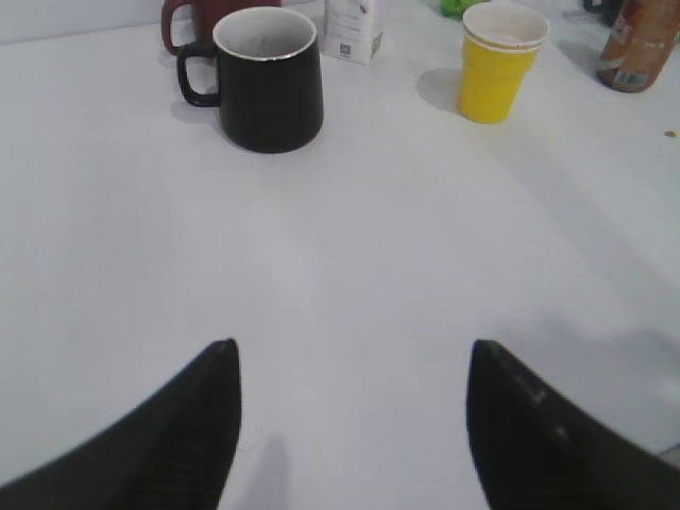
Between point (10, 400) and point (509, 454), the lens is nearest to point (509, 454).
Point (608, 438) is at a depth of 3.1 inches.
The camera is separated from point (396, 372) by 12.2 inches.
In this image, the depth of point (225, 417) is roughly 4.2 inches.
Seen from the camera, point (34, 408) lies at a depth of 11.4 inches.
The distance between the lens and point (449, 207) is 15.9 inches.
